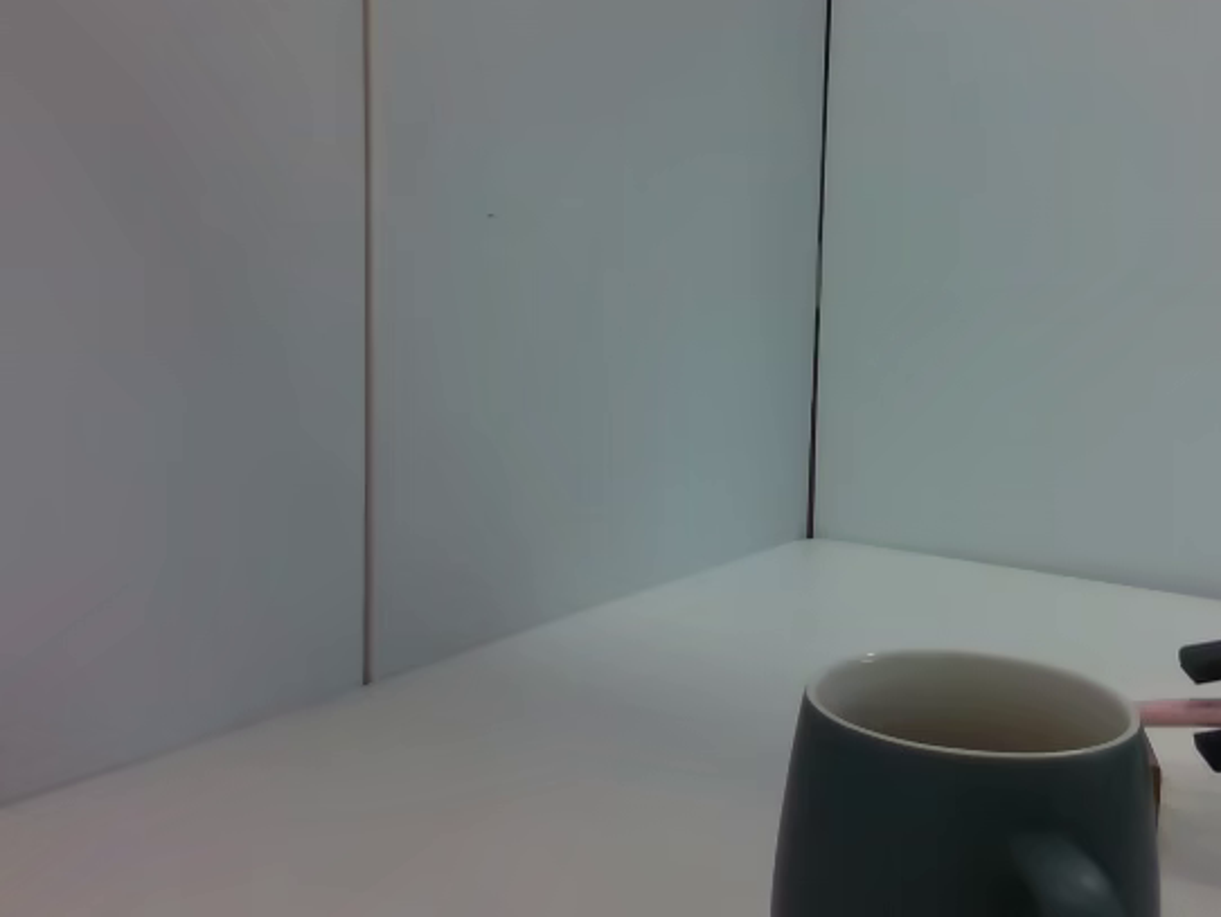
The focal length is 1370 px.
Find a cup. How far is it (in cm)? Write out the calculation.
Position in the image: (963, 782)
Edges: (789, 784), (1150, 784)
Span in the image = 1150 − 789 = 361 px
Real span ≈ 8.2 cm
Distance = focal length × real span ÷ span in the image = 1370 × 8.2 ÷ 361 = 31.1 cm
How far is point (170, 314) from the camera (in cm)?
51.2
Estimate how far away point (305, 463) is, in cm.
57.1
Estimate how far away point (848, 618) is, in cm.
74.5
